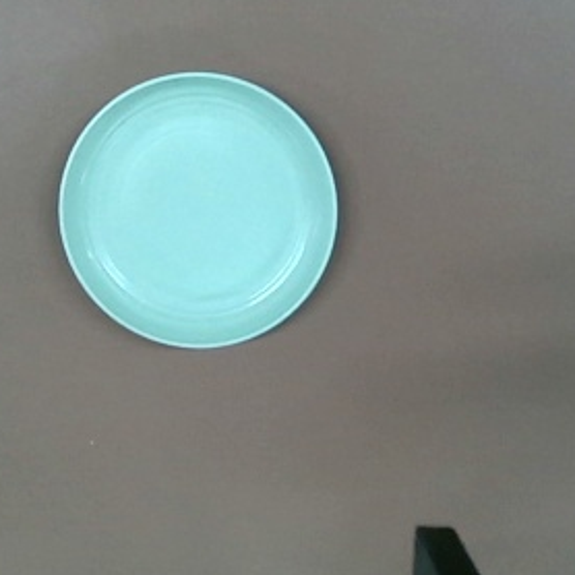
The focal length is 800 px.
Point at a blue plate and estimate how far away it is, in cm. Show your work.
Position in the image: (199, 207)
Opposite edges: (61, 209), (336, 209)
Size in pixels = 336 - 61 = 275 px
True size: about 19.8 cm
Distance from the camera = focal length * true size / size in pixels = 800 * 19.8 / 275 = 57.6 cm
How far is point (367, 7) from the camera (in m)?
0.57
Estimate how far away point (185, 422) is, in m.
0.63
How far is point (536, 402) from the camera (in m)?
0.62
